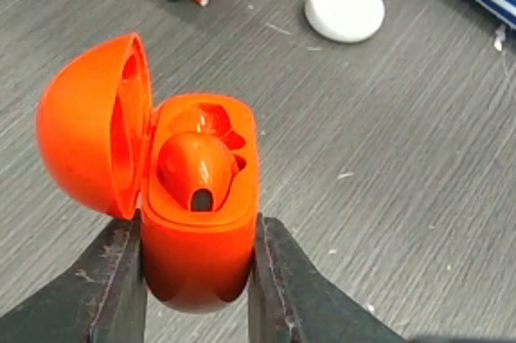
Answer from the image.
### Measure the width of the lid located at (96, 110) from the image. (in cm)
2.1cm

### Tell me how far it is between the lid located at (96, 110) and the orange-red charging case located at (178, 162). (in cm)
1.7cm

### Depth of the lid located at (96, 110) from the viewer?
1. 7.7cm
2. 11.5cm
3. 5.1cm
2

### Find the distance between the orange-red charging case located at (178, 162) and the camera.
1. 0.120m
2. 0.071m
1

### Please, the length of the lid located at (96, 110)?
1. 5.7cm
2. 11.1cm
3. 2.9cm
3

